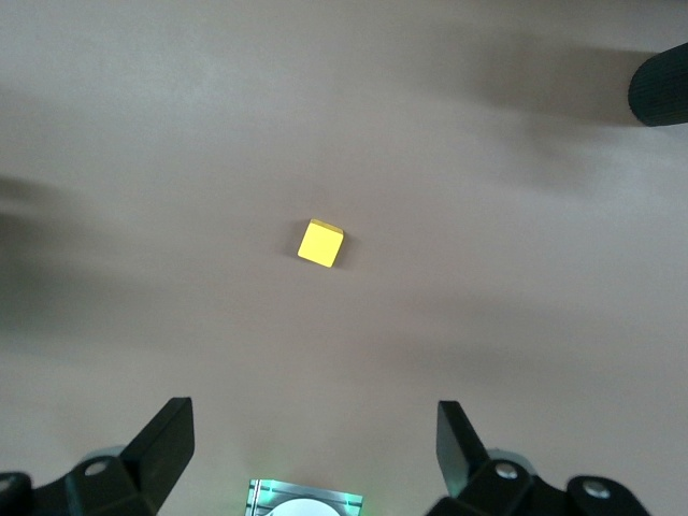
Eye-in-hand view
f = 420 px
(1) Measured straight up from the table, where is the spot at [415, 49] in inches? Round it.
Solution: 0 inches.
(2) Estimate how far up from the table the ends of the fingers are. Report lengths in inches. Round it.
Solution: 18 inches.
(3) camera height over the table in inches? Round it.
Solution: 24 inches.
